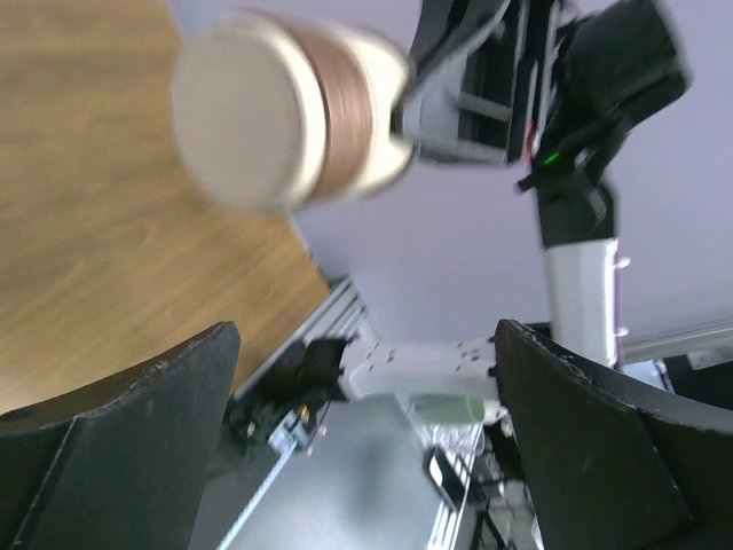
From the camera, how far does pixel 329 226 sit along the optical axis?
0.899 metres

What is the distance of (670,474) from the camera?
0.063 metres

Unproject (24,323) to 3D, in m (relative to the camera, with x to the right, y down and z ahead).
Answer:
(-0.350, 0.046, 0.448)

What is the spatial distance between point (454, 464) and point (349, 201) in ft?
2.134

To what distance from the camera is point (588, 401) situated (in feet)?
0.285

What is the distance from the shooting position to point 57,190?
0.516m

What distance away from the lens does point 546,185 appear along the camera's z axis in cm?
36.7

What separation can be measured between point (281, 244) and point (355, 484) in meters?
0.438

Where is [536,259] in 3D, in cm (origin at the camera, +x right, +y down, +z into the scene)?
(29.0, -3.3, 77.9)

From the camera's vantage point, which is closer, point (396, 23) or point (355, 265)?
point (396, 23)

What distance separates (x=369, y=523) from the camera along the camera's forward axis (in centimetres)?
76.0

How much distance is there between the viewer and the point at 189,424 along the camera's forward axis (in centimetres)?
11.0

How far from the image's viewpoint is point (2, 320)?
1.422ft

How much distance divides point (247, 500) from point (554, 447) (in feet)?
1.906

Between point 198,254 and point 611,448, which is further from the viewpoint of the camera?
point 198,254

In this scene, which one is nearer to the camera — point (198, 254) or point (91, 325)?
point (91, 325)

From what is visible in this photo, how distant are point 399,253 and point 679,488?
0.812m

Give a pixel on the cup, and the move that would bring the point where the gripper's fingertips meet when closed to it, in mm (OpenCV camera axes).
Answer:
(286, 109), offset (-25, -72, -6)
